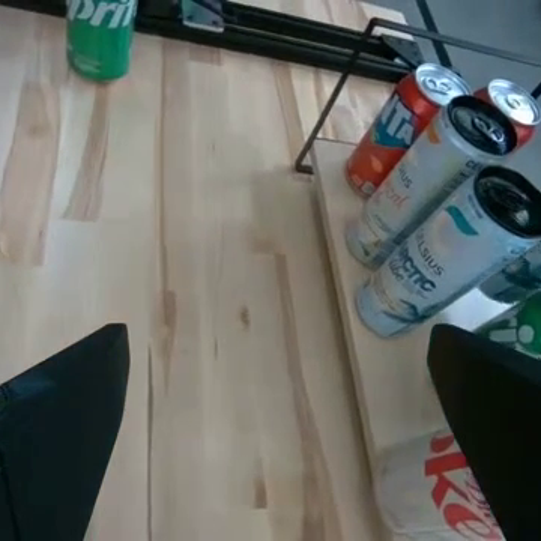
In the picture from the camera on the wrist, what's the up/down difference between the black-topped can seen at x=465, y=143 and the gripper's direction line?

Go 0.02 metres up.

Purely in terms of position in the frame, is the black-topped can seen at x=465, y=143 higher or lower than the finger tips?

In the frame, the black-topped can seen at x=465, y=143 appears higher than the finger tips.

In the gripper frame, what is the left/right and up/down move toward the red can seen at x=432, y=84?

Roughly 0.14 metres to the right and 0.06 metres up.

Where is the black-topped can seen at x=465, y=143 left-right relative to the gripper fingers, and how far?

Roughly 0.13 metres to the right for the black-topped can seen at x=465, y=143.

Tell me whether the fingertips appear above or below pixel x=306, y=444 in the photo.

The fingertips appear above pixel x=306, y=444 in the photo.

